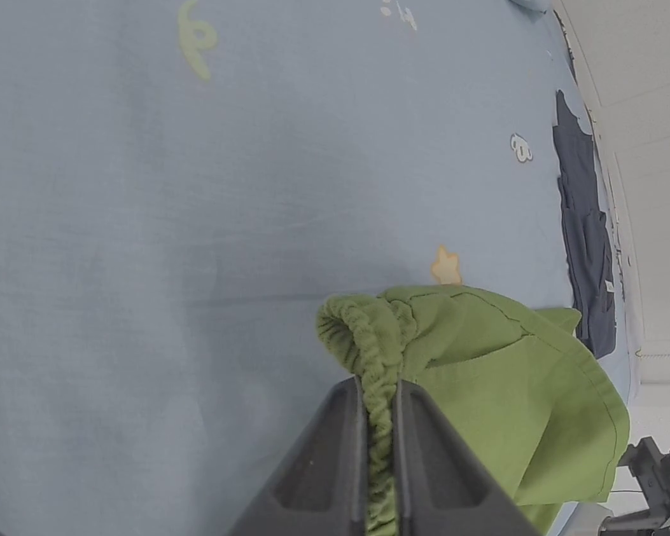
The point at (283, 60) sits 18 cm from the camera.
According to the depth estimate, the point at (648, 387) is 60 cm from the camera.
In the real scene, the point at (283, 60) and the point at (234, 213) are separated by 10 cm, point to point.
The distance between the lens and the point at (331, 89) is 20 cm.
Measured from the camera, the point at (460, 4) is 32 cm away.
